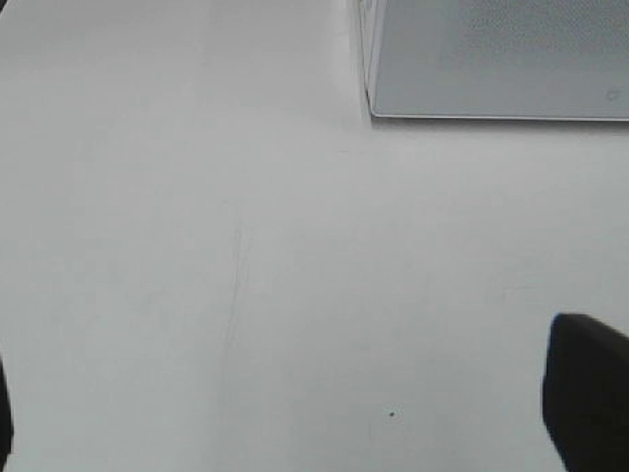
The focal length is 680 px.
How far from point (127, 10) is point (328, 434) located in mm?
467

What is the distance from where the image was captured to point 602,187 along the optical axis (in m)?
0.51

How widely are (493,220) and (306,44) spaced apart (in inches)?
9.90

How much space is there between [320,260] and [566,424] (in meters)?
0.35

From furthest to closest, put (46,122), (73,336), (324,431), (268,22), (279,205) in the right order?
(268,22)
(46,122)
(279,205)
(73,336)
(324,431)

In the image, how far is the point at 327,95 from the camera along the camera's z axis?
575mm

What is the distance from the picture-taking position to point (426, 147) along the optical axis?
53.6 cm

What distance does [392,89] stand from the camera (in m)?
0.51

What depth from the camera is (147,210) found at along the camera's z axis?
48.5cm

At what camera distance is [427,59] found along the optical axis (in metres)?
0.49

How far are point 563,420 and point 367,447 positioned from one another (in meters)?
0.27

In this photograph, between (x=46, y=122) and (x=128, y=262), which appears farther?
(x=46, y=122)

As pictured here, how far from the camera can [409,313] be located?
0.44m

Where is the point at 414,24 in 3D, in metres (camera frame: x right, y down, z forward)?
(0.068, -0.146, 0.467)

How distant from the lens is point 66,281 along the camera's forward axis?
443mm

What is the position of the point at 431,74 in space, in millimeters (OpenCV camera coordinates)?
(87, -120, 506)

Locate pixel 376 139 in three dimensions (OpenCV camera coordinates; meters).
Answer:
(0.050, -0.077, 0.541)

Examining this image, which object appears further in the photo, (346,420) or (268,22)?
(268,22)

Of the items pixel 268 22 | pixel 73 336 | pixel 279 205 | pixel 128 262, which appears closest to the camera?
pixel 73 336

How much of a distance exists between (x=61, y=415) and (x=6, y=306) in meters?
0.09

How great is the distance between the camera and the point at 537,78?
50.9 centimetres

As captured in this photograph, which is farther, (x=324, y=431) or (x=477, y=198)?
(x=477, y=198)

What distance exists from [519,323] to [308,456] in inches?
6.24
